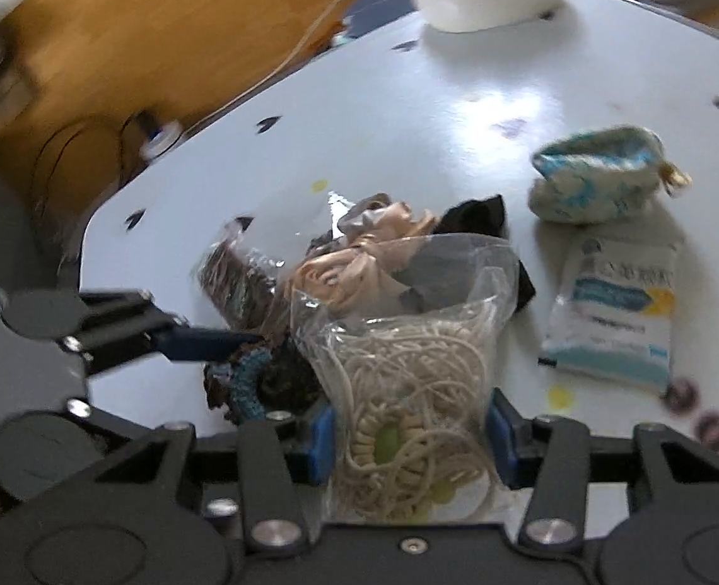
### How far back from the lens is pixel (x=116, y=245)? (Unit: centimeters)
46.7 cm

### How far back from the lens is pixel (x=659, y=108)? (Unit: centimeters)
29.6 cm

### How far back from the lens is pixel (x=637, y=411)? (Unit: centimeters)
19.1 cm

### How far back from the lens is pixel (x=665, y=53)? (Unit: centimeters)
33.2 cm

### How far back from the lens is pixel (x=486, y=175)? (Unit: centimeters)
31.8 cm

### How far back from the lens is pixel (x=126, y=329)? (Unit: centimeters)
20.8 cm

